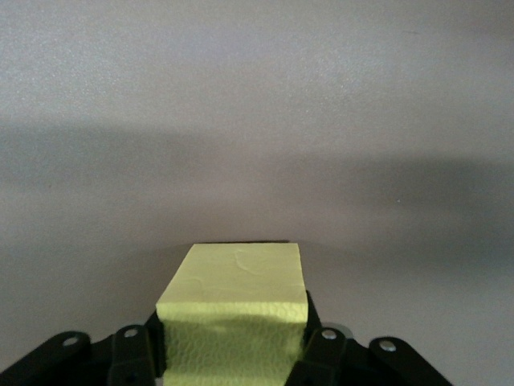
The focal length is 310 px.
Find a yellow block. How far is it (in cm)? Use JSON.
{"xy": [233, 305], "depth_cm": 12.1}
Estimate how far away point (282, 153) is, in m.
0.17
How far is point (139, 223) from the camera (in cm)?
17.5
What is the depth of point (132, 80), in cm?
15.8
